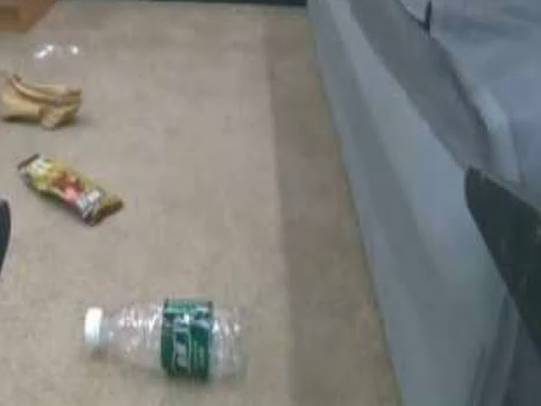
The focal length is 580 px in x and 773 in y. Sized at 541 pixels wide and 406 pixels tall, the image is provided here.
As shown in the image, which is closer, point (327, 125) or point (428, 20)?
point (428, 20)

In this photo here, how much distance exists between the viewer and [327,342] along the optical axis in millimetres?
718

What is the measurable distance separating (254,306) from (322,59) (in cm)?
56.9

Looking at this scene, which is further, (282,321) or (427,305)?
(282,321)

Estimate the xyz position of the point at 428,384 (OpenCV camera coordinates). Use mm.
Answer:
(135, 118, 533)

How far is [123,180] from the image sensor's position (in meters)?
0.963

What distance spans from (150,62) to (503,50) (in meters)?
1.052

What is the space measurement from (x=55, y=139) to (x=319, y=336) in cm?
61.7

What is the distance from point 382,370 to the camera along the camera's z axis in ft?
2.274

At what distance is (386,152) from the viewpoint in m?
0.664

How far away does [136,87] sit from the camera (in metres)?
1.271

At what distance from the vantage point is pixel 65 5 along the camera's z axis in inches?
67.92

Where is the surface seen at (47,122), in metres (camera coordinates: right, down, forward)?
(-0.443, -0.118, 1.080)

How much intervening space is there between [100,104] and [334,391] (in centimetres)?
75.4

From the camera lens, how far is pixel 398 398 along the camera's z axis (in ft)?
2.173

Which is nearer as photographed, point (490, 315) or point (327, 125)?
point (490, 315)

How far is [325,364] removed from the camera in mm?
691

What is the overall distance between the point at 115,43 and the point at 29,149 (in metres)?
0.537

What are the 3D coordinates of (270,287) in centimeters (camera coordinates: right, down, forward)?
(-0.3, 8.5, 78.8)

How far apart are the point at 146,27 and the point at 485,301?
1.372 metres

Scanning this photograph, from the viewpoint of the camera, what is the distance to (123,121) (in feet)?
3.718

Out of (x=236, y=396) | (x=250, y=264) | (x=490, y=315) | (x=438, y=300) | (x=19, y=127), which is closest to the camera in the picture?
(x=490, y=315)

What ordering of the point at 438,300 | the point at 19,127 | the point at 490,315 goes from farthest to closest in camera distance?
the point at 19,127 → the point at 438,300 → the point at 490,315
